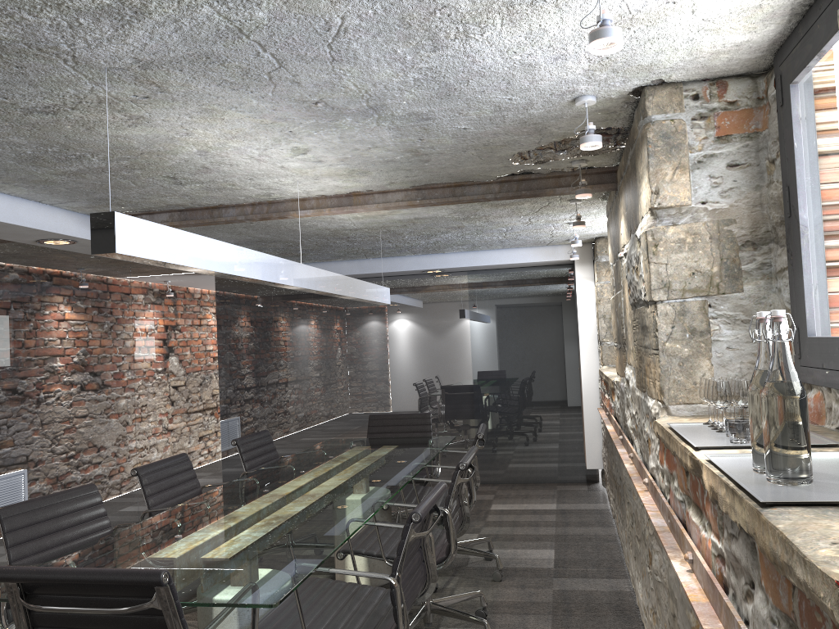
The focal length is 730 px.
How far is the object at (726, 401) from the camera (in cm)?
195.8
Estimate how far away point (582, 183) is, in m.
3.332
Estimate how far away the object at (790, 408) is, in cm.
126.7
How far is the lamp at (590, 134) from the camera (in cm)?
247.9
